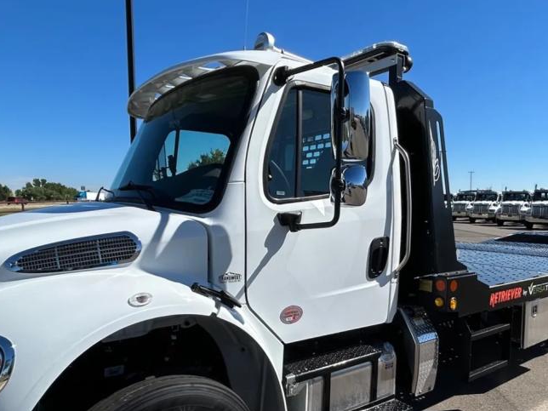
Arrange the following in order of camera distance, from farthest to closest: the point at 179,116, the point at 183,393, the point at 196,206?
the point at 179,116
the point at 196,206
the point at 183,393

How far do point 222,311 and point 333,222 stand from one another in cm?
74

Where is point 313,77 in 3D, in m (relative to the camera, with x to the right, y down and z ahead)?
(0.25, -0.75, 2.96)

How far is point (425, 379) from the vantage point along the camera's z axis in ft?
11.1

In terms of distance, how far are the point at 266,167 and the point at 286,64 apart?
611 mm

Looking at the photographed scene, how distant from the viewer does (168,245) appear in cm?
246

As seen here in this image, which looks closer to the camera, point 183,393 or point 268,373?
point 183,393

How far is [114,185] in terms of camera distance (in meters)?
3.44

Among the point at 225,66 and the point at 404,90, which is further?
the point at 404,90

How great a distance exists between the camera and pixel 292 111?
2862 mm

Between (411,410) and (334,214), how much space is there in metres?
1.50

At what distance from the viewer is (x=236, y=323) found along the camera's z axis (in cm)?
247

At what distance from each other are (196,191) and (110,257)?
0.61 m

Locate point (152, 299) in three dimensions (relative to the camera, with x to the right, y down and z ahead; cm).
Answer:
(-55, 44, 227)

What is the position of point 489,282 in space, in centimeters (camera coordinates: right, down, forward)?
(180, 64, 389)

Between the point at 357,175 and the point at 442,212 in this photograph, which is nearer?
the point at 357,175

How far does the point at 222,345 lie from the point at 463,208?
3988cm

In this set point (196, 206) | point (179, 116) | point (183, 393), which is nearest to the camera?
point (183, 393)

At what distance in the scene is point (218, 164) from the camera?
274 centimetres

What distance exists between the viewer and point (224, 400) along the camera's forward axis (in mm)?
2319

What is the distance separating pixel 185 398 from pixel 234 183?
1088 millimetres

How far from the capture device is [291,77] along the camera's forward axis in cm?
281

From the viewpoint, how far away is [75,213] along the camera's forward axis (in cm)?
268
